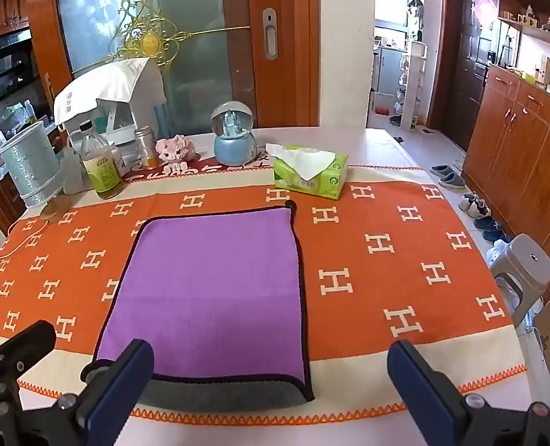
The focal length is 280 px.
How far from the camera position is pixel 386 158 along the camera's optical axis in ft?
2.217

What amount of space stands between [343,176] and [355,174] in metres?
0.098

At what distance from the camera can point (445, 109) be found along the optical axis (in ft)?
8.803

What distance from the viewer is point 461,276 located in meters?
0.382

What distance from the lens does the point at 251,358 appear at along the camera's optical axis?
0.305 metres

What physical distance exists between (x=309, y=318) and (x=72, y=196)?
0.704 m

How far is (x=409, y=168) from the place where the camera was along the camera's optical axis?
2.087ft

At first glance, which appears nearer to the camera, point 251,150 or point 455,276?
point 455,276

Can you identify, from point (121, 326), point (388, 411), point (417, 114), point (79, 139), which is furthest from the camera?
point (417, 114)

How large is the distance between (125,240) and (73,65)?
0.719 m

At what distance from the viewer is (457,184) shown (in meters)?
1.893

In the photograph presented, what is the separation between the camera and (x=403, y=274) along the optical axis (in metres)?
0.394

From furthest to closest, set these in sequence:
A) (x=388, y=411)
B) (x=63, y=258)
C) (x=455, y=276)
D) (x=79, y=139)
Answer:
(x=79, y=139) > (x=63, y=258) > (x=455, y=276) > (x=388, y=411)

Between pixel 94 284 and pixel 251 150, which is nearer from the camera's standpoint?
pixel 94 284

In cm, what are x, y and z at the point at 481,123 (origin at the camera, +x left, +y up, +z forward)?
(-158.1, 83.5, 160.7)

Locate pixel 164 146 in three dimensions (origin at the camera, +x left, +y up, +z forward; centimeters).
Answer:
(26.6, 19.2, 62.1)

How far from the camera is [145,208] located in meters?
0.548

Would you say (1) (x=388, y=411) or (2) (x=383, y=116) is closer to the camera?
(1) (x=388, y=411)

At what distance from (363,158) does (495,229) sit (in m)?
1.563

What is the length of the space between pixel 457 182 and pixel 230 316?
2.237 meters

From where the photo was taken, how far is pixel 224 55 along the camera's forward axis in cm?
73.0

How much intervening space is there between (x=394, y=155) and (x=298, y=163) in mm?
339

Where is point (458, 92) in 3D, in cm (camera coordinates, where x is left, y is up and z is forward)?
(-204.4, 155.7, 238.5)
